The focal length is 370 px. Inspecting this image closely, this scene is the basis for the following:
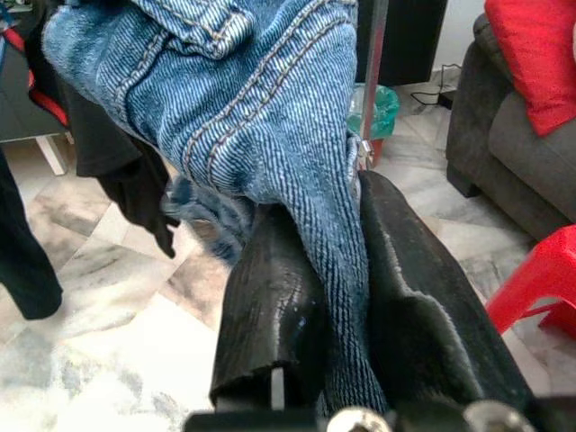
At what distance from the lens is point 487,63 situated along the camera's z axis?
93.7 centimetres

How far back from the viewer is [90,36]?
9.4 centimetres

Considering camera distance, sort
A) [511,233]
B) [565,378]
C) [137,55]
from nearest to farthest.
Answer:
[137,55]
[565,378]
[511,233]

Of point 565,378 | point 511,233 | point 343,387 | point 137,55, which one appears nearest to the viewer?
point 343,387

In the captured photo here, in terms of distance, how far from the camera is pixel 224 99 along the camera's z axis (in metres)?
0.083

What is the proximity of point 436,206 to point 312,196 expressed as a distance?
45.95 inches

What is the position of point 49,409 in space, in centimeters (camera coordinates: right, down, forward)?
(-49.2, 41.3, 74.4)

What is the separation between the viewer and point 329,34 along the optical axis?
0.272 ft

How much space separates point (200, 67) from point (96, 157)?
0.576 metres

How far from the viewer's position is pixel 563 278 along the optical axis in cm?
49.0

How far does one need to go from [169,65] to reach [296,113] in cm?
3.7

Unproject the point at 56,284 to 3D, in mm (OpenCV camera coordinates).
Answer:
(-548, 178, 849)

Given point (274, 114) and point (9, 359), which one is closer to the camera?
point (274, 114)

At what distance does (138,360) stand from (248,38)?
2.878ft

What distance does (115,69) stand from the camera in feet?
0.301

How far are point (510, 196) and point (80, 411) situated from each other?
3.710 feet

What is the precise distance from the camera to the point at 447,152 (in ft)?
3.858

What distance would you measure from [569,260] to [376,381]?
55.6 cm

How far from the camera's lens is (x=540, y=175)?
0.834 m

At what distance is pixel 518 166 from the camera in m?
0.889

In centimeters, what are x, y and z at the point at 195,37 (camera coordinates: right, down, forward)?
(-2.2, -4.0, 8.5)

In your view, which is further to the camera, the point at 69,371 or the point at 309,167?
the point at 69,371
